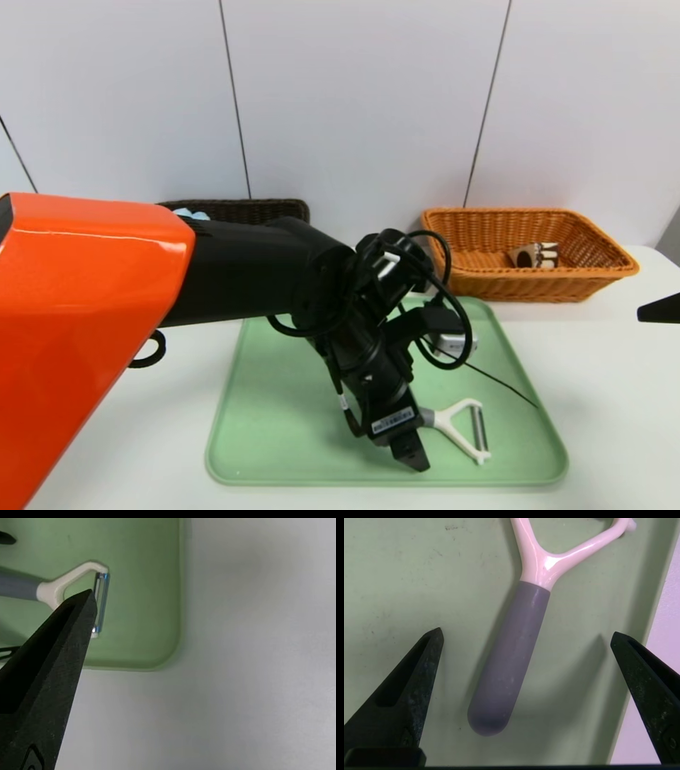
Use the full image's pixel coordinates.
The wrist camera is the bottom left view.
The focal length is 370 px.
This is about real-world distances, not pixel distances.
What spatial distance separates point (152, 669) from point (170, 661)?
0.057ft

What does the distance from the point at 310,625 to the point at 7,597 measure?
0.870 ft

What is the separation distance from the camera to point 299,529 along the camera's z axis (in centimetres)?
27.1

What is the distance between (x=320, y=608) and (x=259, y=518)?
0.09m

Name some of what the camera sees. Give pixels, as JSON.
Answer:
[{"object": "metal blade", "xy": [102, 597]}]

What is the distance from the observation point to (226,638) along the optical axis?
0.975 feet

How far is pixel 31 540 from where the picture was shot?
34.2 cm

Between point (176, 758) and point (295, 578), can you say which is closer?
point (295, 578)

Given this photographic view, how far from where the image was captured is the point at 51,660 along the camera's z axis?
0.09 meters

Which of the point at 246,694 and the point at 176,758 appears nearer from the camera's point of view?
the point at 246,694

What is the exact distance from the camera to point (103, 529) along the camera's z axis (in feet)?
1.05

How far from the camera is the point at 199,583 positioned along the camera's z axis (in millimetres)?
300

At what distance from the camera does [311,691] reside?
28.1 centimetres

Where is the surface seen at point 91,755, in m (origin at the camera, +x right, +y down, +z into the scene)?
(-0.069, 0.100, 0.347)

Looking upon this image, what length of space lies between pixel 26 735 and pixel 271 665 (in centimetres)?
23.9

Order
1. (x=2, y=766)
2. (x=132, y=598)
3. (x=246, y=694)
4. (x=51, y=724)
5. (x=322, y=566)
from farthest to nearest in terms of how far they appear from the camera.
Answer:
(x=132, y=598) → (x=246, y=694) → (x=322, y=566) → (x=51, y=724) → (x=2, y=766)

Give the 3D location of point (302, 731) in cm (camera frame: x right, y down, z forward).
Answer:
(10.7, 7.0, 28.6)

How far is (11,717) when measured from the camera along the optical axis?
0.250 feet
